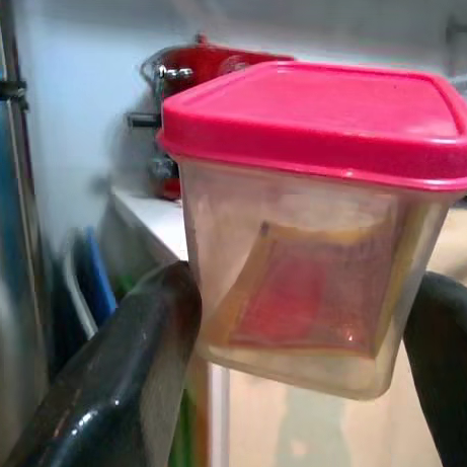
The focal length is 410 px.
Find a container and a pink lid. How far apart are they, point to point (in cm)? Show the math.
Container: pixel (323, 172), depth ≈ 7.0 cm
Pink lid: pixel (388, 127), depth ≈ 7.1 cm
Difference across the image ≈ 1.4 cm
Depth difference = 7.1 − 7.0 = 0.1 cm
Straight-line distance = √(difference across the image² + depth difference²) = √(1.4² + 0.1²) = 1.4 cm
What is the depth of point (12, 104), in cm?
32.4
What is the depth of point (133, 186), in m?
0.927
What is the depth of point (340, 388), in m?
0.109
